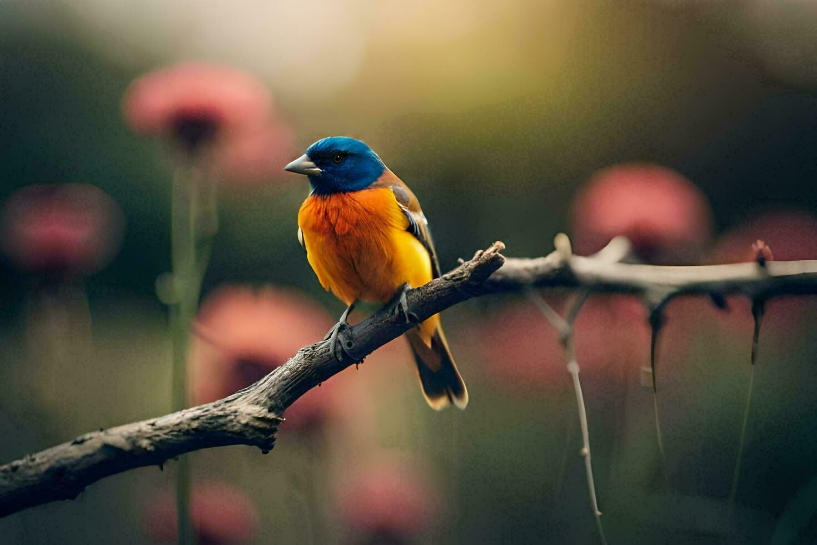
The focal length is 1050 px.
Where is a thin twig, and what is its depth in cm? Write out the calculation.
Location: (743, 425)
Edges: (730, 518), (760, 299)
Span in pixels = √((760 - 730)² + (518 - 299)²) = 221 px
Real span ≈ 8.6 cm
Depth = focal length × real span / span in pixels = 1050 × 8.6 / 221 = 40.9 cm
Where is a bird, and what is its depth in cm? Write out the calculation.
Location: (373, 249)
Edges: (319, 141), (456, 406)
Span in pixels = √((456 - 319)² + (406 - 141)²) = 298 px
Real span ≈ 14.1 cm
Depth = focal length × real span / span in pixels = 1050 × 14.1 / 298 = 49.7 cm
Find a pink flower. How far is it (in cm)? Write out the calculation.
Location: (194, 102)
Edges: (123, 105), (271, 97)
Span in pixels = √((271 - 123)² + (105 - 97)²) = 148 px
Real span ≈ 7.2 cm
Depth = focal length × real span / span in pixels = 1050 × 7.2 / 148 = 51.1 cm
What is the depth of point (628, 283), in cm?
45.5
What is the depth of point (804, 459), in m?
0.553
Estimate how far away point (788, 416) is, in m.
0.578
